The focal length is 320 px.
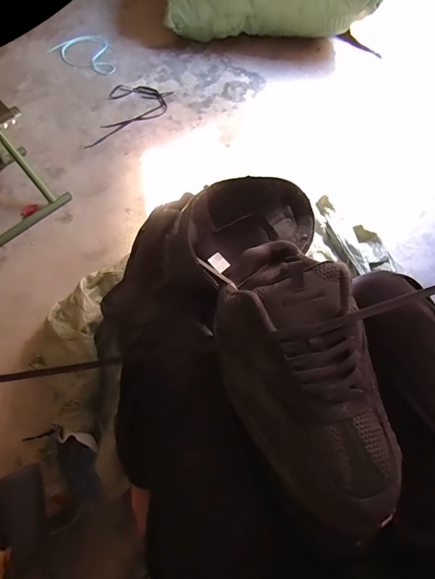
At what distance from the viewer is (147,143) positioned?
1068 mm

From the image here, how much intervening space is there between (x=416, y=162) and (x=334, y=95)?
40.8 centimetres

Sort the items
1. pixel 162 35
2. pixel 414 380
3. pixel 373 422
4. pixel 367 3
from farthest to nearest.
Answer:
pixel 162 35 > pixel 367 3 > pixel 414 380 > pixel 373 422

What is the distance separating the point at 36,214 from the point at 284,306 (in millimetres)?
934

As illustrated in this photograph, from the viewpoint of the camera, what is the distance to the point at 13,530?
10.81 inches

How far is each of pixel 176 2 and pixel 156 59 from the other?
7.37 inches

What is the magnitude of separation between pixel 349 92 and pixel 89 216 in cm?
109.5

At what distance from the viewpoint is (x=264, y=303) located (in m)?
0.269

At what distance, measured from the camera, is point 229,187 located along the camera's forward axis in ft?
1.463

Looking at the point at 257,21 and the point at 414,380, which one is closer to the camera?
the point at 414,380

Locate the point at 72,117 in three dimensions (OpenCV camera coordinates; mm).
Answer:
(-504, -598, 1124)

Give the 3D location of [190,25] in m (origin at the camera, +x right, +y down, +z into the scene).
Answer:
(-0.101, -0.988, 1.214)

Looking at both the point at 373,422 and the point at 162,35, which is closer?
the point at 373,422

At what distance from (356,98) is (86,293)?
4.038 ft

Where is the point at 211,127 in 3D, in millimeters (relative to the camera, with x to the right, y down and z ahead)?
(-20, -554, 1107)

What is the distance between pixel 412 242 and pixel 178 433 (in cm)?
83.8

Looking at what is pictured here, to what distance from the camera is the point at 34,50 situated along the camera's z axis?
125.7 centimetres

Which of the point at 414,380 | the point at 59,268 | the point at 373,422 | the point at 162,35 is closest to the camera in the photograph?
the point at 373,422

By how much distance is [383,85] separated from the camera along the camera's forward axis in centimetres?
124.6

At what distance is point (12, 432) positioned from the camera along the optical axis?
0.716 meters

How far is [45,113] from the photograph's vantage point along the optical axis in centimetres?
111.2

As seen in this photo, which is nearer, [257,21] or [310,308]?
[310,308]

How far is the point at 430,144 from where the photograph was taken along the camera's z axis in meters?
1.143
